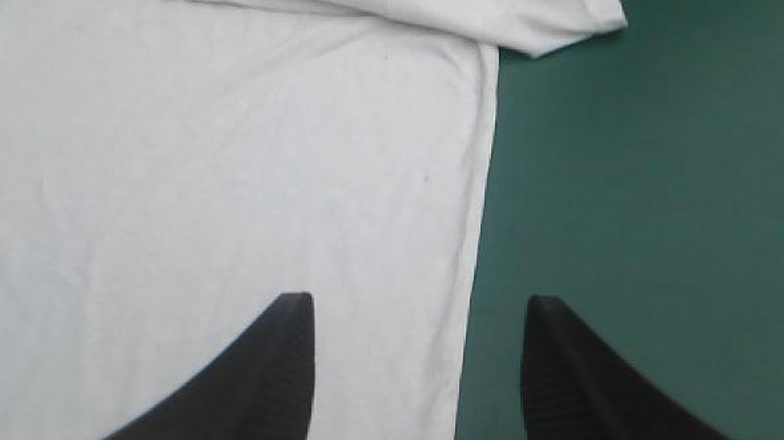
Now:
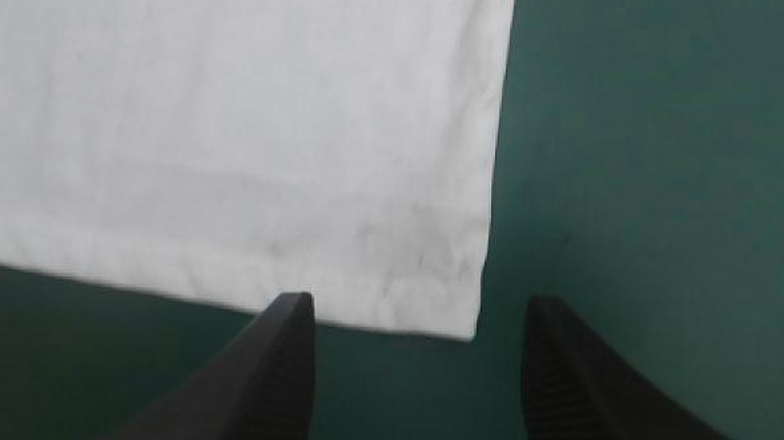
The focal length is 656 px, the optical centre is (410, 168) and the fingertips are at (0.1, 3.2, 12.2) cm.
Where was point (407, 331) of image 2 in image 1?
out of view
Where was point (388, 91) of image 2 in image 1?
[381, 382]
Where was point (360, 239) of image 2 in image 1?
out of view
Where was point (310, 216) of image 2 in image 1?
out of view
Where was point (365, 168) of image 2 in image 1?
out of view
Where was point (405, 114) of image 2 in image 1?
[392, 401]
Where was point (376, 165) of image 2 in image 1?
out of view
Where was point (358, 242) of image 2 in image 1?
out of view
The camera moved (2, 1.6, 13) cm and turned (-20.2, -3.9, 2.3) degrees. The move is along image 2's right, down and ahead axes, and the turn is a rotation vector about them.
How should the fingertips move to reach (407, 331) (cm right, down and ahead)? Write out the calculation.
Same point in image 1: out of view, so can't triangulate
Depth by eye ≈ 24.9 cm
Right of the camera = (x - centre x) * depth / focal length = (407 - 410) * 24.9 / 656 = -0.1 cm
Down from the camera = (y - centre y) * depth / focal length = (331 - 168) * 24.9 / 656 = 6.2 cm
Offset = (right, down, depth) - fingertips = (-0.1, 6.2, 24.9) - (0.1, 3.2, 12.2) = (-0.2, 3.0, 12.7) cm
Between the fingers? no
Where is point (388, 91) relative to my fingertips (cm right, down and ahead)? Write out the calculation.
Same point in image 1: (381, 382)
Lens distortion: small
Without the rotation = (381, 382) rotated by (20.2, 3.9, -2.3) degrees = (430, 144)
Shift in y = 144 - 91 = 53 px
Pixels from centre = 144 - 168 = -24 px
Depth = (focal length * move down - pixels from centre * move ahead) / shift = (656 * 1.6 - (-24) * 13) / 53 = (1049.6 - (-312)) / 53 = 1361.6 / 53 = 25.7 cm
Right of the camera = (x - centre x) * depth / focal length = (388 - 410) * 25.7 / 656 = -0.9 cm
Down from the camera = (y - centre y) * depth / focal length = (91 - 168) * 25.7 / 656 = -3.0 cm
Offset = (right, down, depth) - fingertips = (-0.9, -3.0, 25.7) - (0.1, 3.2, 12.2) = (-1.0, -6.2, 13.5) cm
Between the fingers? no
